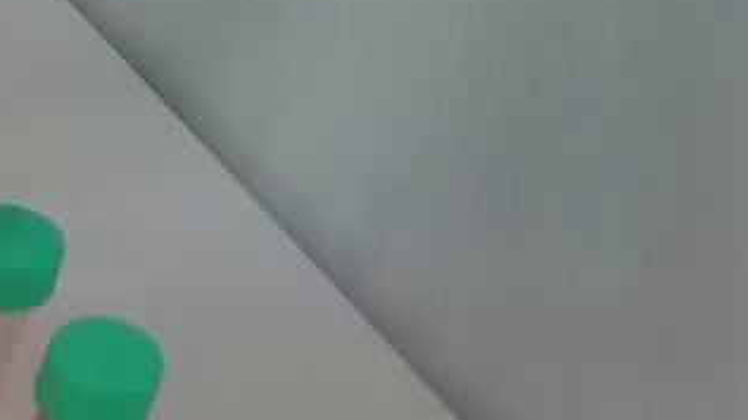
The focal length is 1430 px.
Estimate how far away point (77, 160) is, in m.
0.551
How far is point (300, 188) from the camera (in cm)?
55.9
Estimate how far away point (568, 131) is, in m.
0.468
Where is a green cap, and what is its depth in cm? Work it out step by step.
Location: (103, 368)
Edge pixels: (46, 359), (154, 395)
Size in the image = √((154 - 46)² + (395 - 359)²) = 114 px
Real size ≈ 1.8 cm
Distance from the camera = focal length · real size / size in the image = 1430 · 1.8 / 114 = 22.6 cm
